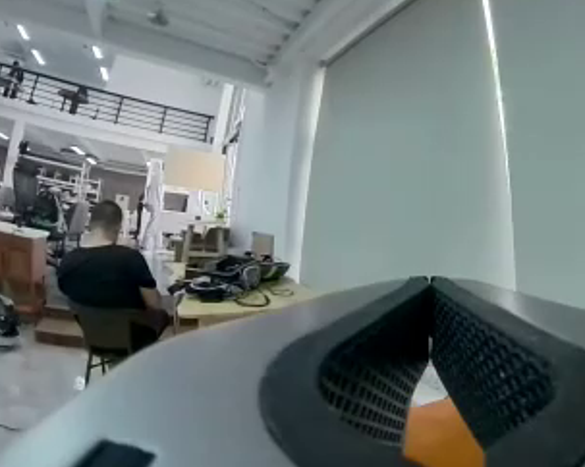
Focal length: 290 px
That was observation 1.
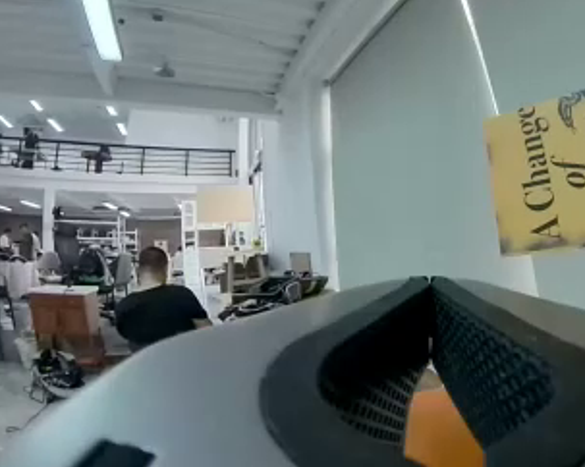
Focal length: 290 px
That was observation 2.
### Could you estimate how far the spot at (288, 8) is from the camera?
about 1.92 metres

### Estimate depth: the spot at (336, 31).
about 1.88 metres

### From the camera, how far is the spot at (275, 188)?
about 3.84 metres

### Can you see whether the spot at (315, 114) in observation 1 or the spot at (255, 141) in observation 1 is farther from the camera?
the spot at (255, 141) in observation 1

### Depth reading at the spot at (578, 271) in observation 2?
about 0.72 metres

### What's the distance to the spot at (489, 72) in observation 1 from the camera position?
about 0.89 metres

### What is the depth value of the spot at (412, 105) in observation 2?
about 1.43 metres

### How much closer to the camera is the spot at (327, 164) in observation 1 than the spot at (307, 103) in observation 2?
0.35 metres

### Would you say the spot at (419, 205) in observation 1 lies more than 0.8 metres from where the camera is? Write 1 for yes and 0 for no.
1

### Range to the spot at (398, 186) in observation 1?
about 1.47 metres

